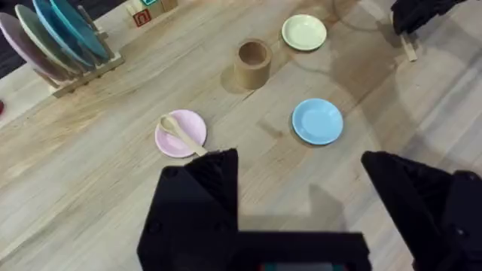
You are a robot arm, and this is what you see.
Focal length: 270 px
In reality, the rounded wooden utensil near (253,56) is 5.5 cm wide.
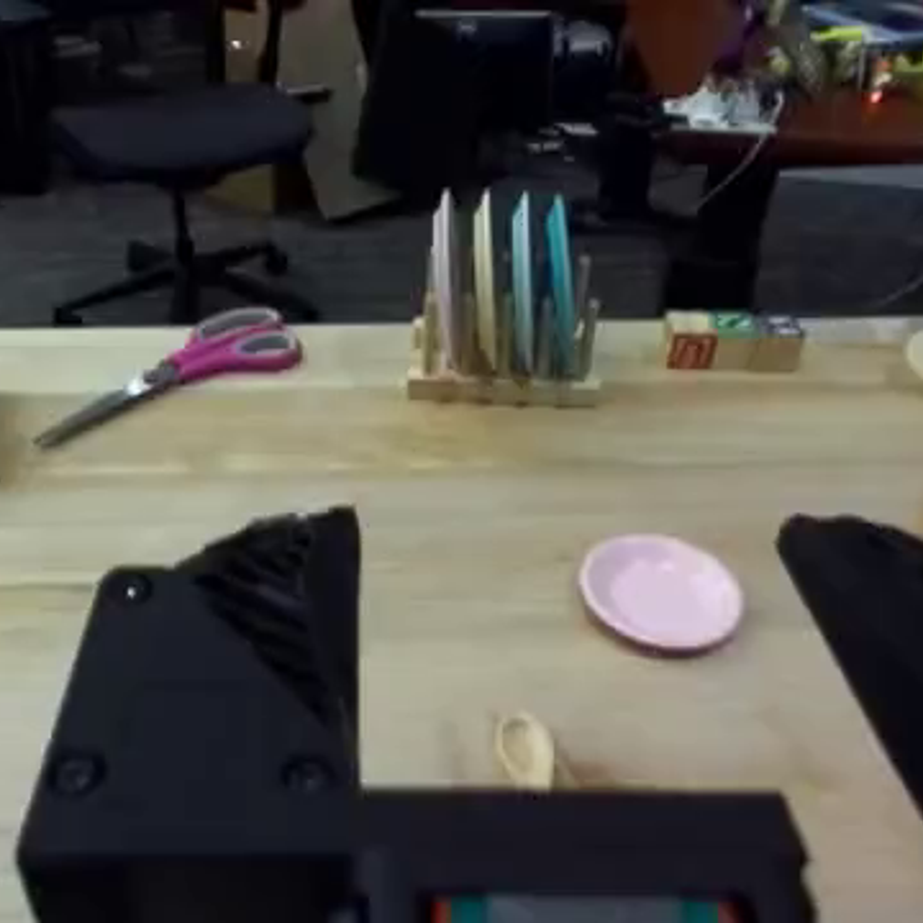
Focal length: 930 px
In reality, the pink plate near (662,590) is 7.8 cm wide.
